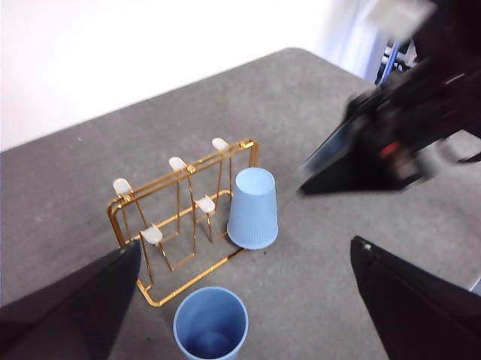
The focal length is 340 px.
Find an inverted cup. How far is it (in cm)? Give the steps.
Position in the image: (253, 211)
Endpoints: (230, 208), (276, 208)
Span in the image = 276 - 230 = 46 px
Actual span: about 7.1 cm
Depth = focal length * actual span / span in the image = 340 * 7.1 / 46 = 52.5 cm
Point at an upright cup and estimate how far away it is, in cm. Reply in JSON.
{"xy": [211, 325], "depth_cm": 46.2}
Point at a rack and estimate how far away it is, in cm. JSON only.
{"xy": [181, 211], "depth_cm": 63.4}
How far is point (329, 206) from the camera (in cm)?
65.9
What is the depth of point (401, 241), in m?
0.611
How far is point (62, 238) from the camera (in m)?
0.579
